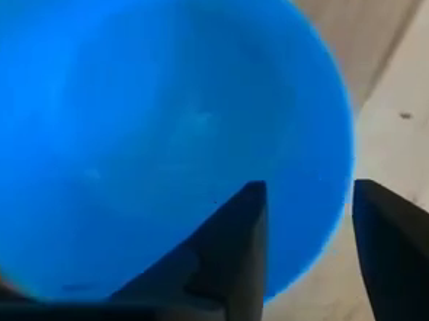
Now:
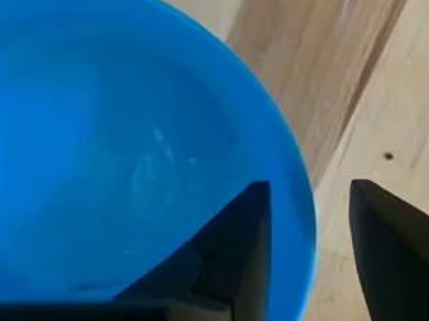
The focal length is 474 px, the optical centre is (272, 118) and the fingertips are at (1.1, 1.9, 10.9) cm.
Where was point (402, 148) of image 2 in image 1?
[417, 111]
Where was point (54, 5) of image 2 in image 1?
out of view
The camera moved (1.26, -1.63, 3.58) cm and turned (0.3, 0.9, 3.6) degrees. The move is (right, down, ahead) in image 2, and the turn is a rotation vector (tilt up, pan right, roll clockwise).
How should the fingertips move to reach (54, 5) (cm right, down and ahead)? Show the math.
Same point in image 1: out of view, so can't triangulate
Depth by eye ≈ 11.8 cm
Right of the camera = (x − centre x) × depth / focal length = (54 − 272) × 11.8 / 474 = -5.4 cm
Down from the camera = (y − centre y) × depth / focal length = (5 − 118) × 11.8 / 474 = -2.8 cm
Offset = (right, down, depth) − fingertips = (-5.4, -2.8, 11.8) − (1.1, 1.9, 10.9) = (-6.5, -4.7, 0.9) cm
Between the fingers? no
